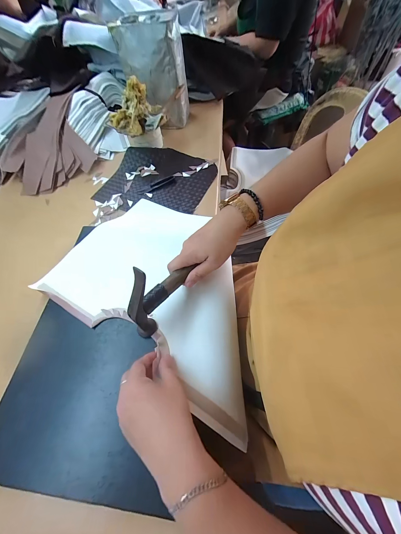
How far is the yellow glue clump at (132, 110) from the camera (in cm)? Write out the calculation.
Endpoints: (144, 84), (110, 124)
Real span ≈ 13.2 cm
Span in pixels = √((144 - 110)² + (124 - 84)²) = 52 px
Focal length ≈ 210 px
Depth = focal length × real span / span in pixels = 210 × 13.2 / 52 = 53.3 cm
